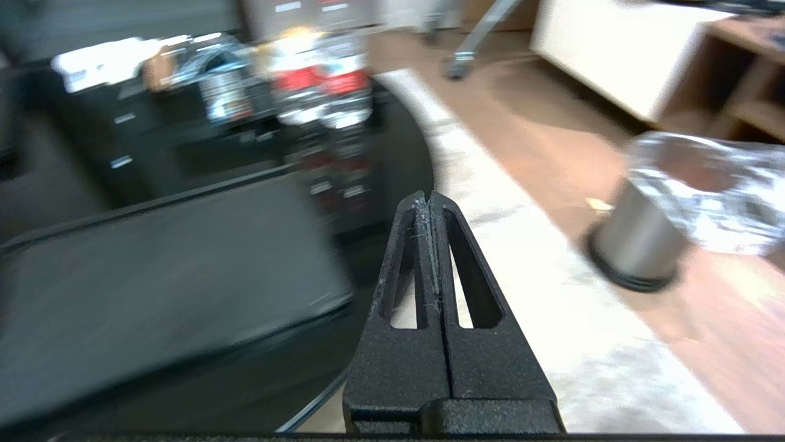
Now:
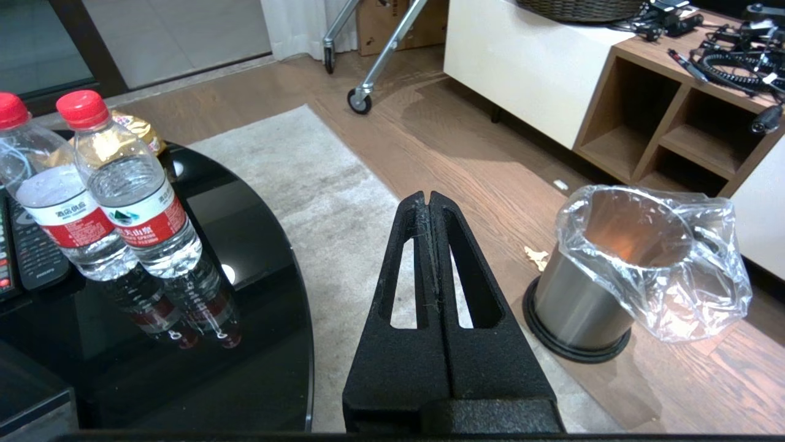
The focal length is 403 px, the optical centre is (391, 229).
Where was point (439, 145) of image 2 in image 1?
[523, 112]
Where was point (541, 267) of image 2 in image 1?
[606, 215]
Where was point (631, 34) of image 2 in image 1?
[725, 14]
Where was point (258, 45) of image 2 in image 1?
[368, 16]
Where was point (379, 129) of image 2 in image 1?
[470, 93]
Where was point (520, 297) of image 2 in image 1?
[586, 236]
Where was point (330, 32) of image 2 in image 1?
[435, 8]
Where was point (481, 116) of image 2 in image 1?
[566, 92]
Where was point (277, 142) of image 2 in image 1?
hidden
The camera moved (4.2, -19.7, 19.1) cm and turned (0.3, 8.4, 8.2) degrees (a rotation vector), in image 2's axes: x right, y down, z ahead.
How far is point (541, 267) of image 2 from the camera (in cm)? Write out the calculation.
In image 1: (606, 215)
Lens distortion: small
Without the rotation = (606, 215) rotated by (-0.3, -8.4, -8.2) degrees = (532, 193)
Parallax in y = 193 - 267 = -74 px
Pixels from centre = 193 - 229 = -36 px
Depth = (focal length * move down - pixels from centre * move ahead) / parallax = (403 * (-19.7) - (-36) * 19.1) / (-74) = (-7939.1 - (-687.6)) / (-74) = -7251.5 / (-74) = 98.0 cm
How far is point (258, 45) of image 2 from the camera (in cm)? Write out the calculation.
In image 1: (368, 16)
Lens distortion: small
Without the rotation = (368, 16) rotated by (-0.3, -8.4, -8.2) degrees = (277, 23)
Parallax in y = 23 - 45 = -22 px
Pixels from centre = 23 - 229 = -206 px
Depth = (focal length * move down - pixels from centre * move ahead) / parallax = (403 * (-19.7) - (-206) * 19.1) / (-22) = (-7939.1 - (-3934.6)) / (-22) = -4004.5 / (-22) = 182.0 cm
